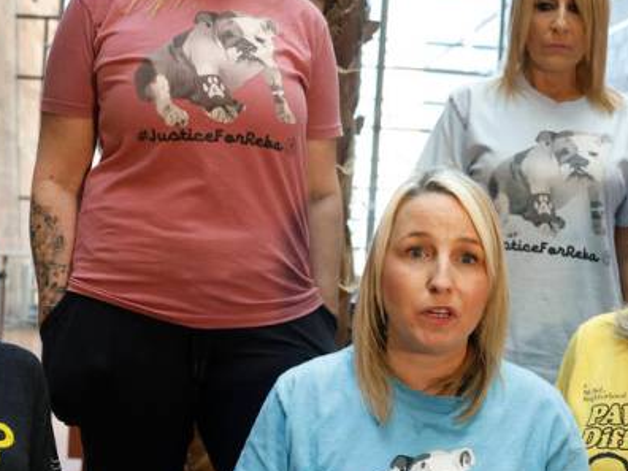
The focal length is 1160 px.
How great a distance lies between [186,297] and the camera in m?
2.20

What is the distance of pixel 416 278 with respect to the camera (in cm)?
178

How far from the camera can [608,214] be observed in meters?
2.60

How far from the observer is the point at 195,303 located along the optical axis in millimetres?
2207

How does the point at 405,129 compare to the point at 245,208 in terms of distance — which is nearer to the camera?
the point at 245,208

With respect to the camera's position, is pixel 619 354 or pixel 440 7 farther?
pixel 440 7

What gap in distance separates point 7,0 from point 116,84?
1484 cm

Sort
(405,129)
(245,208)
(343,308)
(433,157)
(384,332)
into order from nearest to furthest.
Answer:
1. (384,332)
2. (245,208)
3. (433,157)
4. (343,308)
5. (405,129)

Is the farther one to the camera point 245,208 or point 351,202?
point 351,202

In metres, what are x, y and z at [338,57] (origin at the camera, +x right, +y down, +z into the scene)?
(0.07, -0.52, 3.43)

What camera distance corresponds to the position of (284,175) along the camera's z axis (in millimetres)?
2291

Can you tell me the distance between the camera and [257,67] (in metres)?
2.29

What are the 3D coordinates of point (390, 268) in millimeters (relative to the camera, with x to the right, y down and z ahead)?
(121, 53, 1815)

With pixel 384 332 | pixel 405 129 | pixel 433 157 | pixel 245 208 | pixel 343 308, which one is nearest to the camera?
pixel 384 332

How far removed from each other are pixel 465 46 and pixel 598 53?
44.6 ft

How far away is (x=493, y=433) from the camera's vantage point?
1757 mm

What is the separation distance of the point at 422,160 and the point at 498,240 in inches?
31.2

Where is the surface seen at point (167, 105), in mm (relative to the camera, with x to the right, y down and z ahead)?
(-279, -247, 2237)

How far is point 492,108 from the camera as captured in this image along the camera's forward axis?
268 cm

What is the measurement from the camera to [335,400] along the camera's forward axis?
179 centimetres

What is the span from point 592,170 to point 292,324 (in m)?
0.79

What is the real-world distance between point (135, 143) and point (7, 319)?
13885mm

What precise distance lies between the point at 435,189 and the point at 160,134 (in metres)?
0.63
